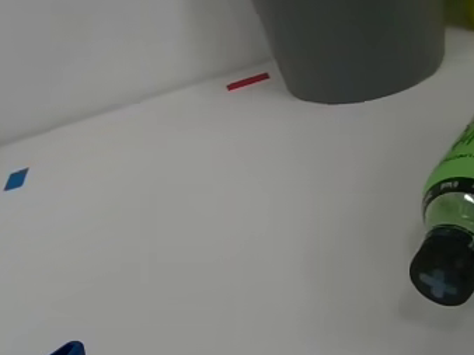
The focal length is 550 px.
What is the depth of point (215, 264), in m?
0.342
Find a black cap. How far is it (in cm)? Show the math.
Pixel: (448, 264)
Edge pixels: (430, 299), (468, 232)
Apparent span = √((468 - 430)² + (299 - 232)²) = 77 px
Real span ≈ 3.5 cm
Distance = focal length × real span / apparent span = 550 × 3.5 / 77 = 25.0 cm
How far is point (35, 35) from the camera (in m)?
0.554
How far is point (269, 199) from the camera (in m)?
0.387
